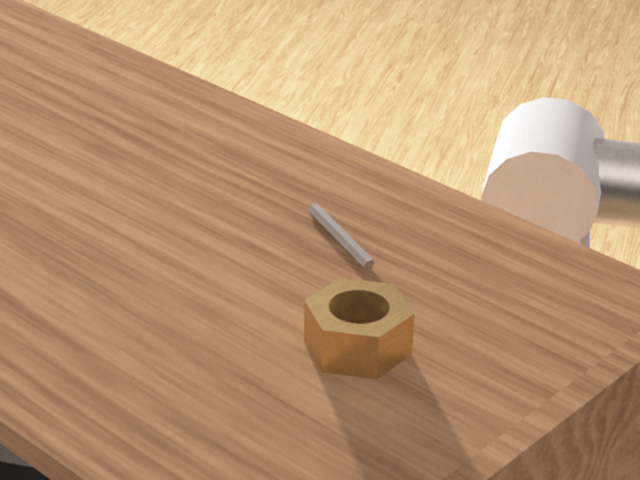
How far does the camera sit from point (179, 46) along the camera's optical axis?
3.884 m

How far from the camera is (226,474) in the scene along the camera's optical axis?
451mm

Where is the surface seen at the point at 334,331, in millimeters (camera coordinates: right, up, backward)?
(5, -29, -487)

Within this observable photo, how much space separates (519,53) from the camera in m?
3.883

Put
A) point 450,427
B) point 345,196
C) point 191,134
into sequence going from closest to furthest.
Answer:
point 450,427, point 345,196, point 191,134

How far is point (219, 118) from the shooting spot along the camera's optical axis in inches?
25.75

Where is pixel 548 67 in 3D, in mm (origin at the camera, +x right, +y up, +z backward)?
(577, 435, -3812)

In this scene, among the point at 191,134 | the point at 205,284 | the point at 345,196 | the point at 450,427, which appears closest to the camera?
the point at 450,427

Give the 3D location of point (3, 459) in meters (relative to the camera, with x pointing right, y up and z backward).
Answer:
(-0.140, -0.097, -0.669)

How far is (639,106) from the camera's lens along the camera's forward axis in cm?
362.8

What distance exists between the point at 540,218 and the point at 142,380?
0.544 meters

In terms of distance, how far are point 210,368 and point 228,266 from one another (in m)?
0.063

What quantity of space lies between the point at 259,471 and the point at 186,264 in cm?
12.0

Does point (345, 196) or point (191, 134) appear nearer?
point (345, 196)

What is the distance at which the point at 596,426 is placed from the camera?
0.497m

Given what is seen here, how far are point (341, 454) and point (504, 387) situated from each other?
6.4cm

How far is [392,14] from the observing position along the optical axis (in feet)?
13.416

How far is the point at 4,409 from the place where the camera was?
477mm

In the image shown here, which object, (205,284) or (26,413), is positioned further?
(205,284)

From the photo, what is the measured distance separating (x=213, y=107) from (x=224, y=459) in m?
0.241

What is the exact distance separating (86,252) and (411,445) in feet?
0.521

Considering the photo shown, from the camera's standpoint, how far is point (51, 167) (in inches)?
24.15

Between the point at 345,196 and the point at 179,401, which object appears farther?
the point at 345,196
